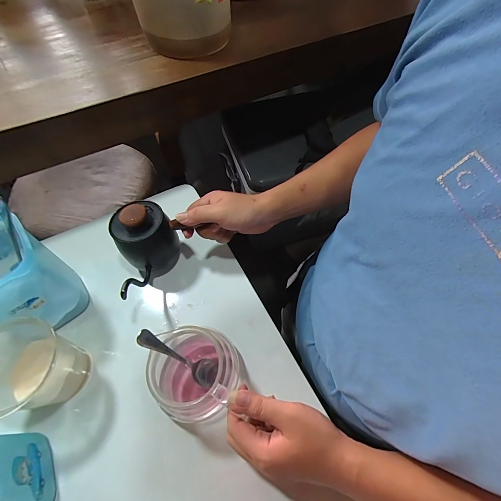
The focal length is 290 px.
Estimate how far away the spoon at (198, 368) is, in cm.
32.7
